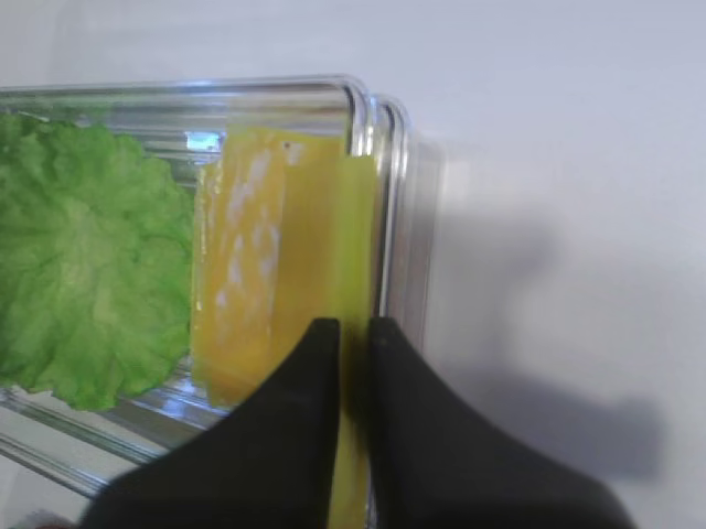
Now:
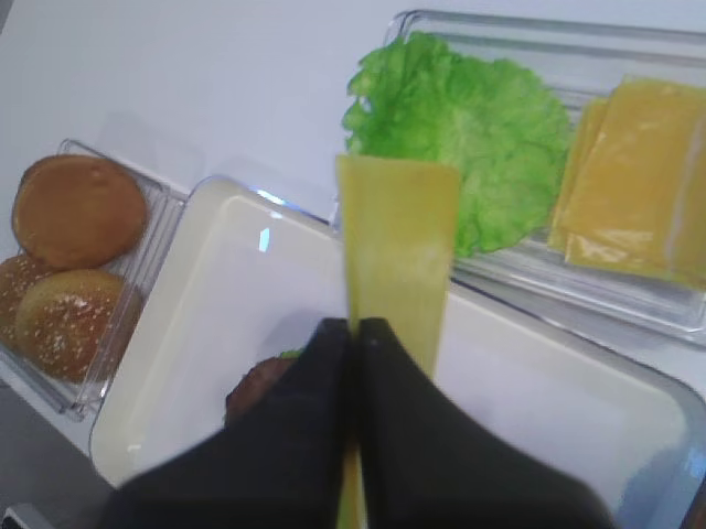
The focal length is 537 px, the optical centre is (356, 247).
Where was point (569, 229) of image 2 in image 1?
[201, 362]
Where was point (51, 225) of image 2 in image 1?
out of view
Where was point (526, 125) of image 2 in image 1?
[145, 211]
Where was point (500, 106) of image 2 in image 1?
[112, 189]
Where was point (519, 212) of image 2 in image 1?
[159, 335]
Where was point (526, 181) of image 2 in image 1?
[160, 290]
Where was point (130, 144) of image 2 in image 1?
out of view
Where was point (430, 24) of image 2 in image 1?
out of view
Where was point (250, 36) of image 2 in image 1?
out of view
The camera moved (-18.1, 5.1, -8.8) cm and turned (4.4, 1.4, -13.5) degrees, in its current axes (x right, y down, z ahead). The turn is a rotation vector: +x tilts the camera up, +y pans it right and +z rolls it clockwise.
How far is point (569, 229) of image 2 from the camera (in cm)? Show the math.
Match in image 1: (201, 362)
Lens distortion: small
Without the rotation = (201, 362) rotated by (-4.4, -1.4, 13.5) degrees = (156, 364)
Disparity in x = 156 - 569 = -413 px
Pixels from centre = 156 - 356 = -200 px
Depth = (focal length * move right - pixels from centre * move ahead) / disparity = (537 * (-18.1) - (-200) * (-8.8)) / (-413) = (-9719.7 - 1760) / (-413) = -11479.7 / (-413) = 27.8 cm
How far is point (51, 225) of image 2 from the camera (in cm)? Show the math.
Match in image 1: out of view, so can't triangulate
Depth by eye ~ 42.1 cm
